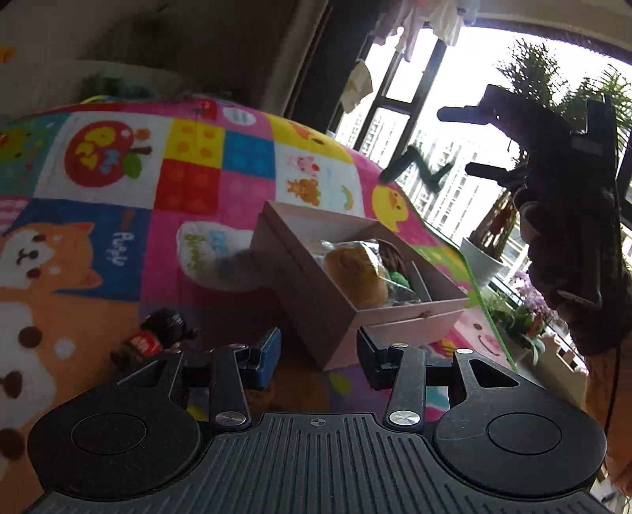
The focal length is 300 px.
What depth would a depth sensor at the camera report for the colourful play mat @ (118, 221), in m? Roughly is fine. Return JSON.
=> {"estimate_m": 0.30}
Less than 0.8 m from the camera: is that where the point at (463, 325) is? Return JSON.
=> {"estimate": true}
Depth reading at the point at (158, 325), in m? Roughly is fine. Return JSON.
=> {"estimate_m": 0.18}
Distance of the pink box @ (316, 312) from the lens, in m? Roughly is fine. Return JSON.
=> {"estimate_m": 0.24}
Is there a wrapped yellow bun in view? Return JSON.
=> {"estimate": true}
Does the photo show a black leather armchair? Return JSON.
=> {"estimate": false}
